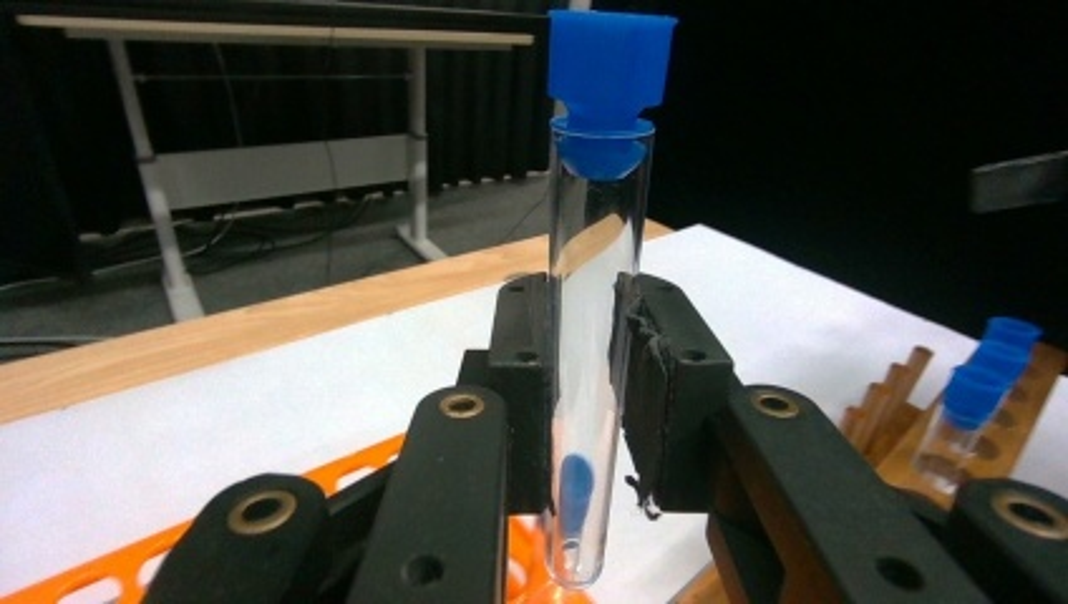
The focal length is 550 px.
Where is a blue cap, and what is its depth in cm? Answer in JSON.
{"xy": [968, 401], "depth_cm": 18.9}
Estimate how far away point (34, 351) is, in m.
1.30
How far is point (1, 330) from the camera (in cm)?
135.3
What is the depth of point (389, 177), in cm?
184.9
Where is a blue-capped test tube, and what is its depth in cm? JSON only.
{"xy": [610, 46], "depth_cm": 5.8}
